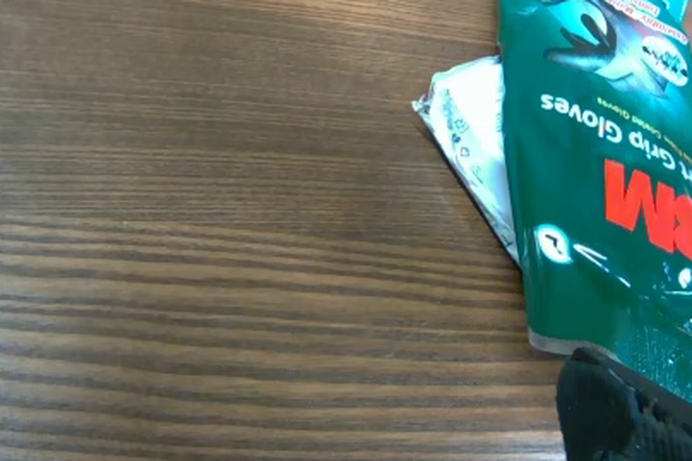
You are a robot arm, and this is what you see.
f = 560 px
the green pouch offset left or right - 5.4 in to the right.
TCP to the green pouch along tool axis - 3.7 in.
